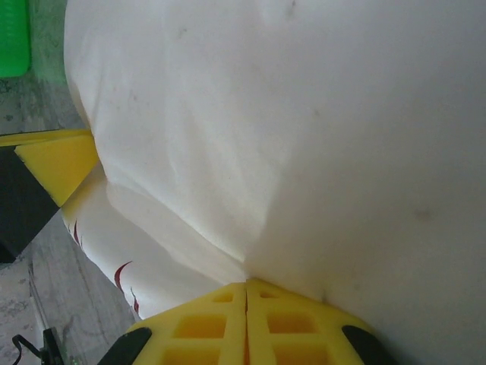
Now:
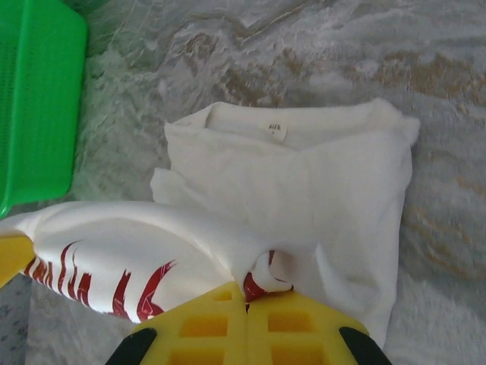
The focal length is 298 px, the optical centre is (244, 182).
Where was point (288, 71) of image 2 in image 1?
out of view
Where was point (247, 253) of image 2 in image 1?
moved
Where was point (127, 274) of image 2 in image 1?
moved
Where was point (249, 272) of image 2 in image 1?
moved
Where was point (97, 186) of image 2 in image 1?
[44, 54]
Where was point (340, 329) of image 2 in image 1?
on the gripper
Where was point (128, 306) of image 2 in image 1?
moved
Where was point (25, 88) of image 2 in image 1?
out of view
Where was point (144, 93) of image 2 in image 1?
out of view
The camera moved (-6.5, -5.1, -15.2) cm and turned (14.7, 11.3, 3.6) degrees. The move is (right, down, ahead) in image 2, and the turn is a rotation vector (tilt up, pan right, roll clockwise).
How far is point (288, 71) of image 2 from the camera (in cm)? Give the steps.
In image 1: out of view, so can't triangulate
Depth ≈ 26.7 cm
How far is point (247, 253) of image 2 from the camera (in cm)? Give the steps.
In image 1: it moved, so can't triangulate
Depth ≈ 8.4 cm
